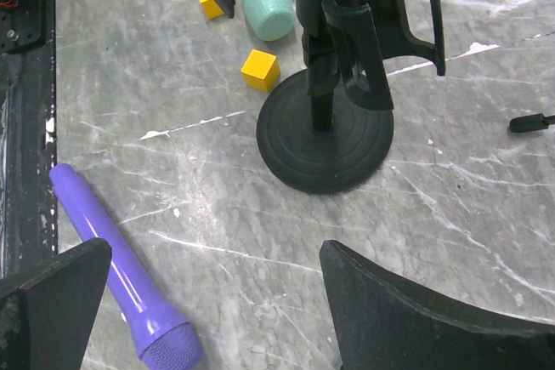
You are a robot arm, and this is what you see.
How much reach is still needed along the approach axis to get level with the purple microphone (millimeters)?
approximately 16 millimetres

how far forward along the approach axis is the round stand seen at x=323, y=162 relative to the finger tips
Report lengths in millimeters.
approximately 143 millimetres

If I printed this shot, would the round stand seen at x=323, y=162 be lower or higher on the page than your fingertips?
higher

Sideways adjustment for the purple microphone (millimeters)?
left 38 millimetres

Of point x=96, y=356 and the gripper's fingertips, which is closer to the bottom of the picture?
point x=96, y=356

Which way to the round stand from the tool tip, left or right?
right

